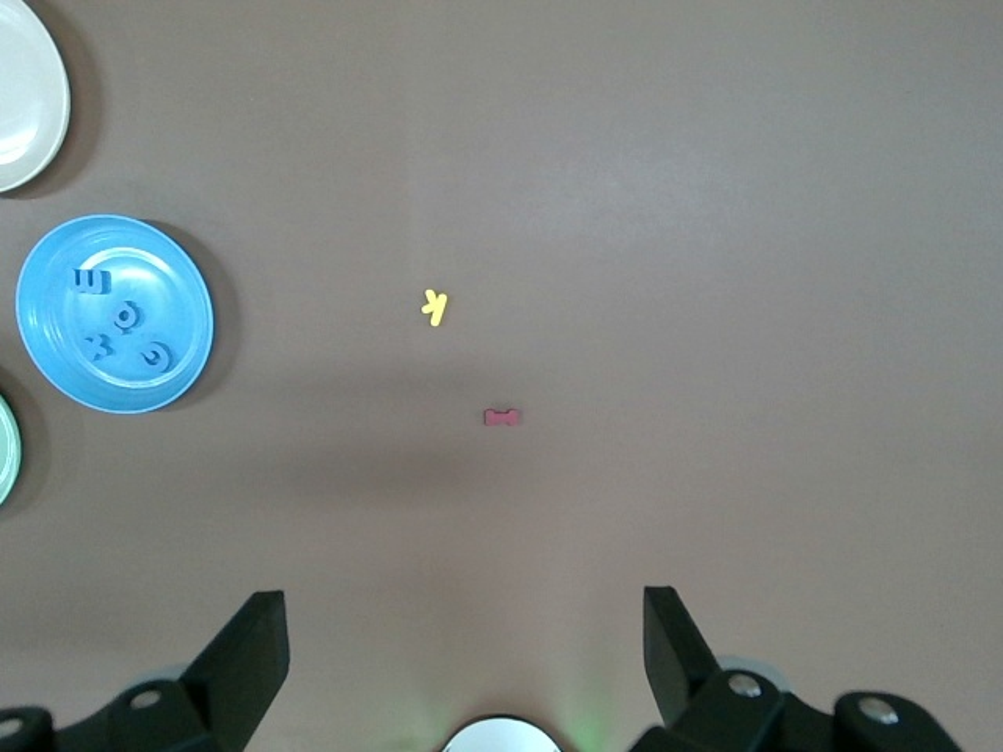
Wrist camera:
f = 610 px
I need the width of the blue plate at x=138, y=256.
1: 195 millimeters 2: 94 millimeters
1
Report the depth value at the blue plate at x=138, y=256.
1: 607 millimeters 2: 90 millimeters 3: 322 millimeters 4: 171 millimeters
1
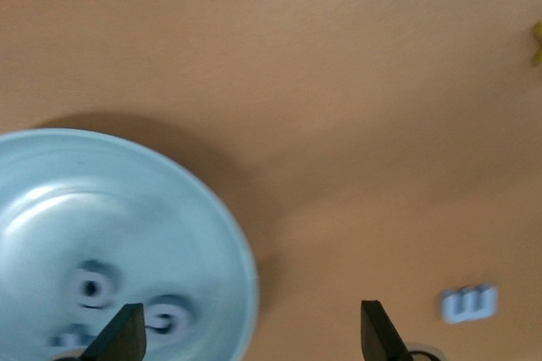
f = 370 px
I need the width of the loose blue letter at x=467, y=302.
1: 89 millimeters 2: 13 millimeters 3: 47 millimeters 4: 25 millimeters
4
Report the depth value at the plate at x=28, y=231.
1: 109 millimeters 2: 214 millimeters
2
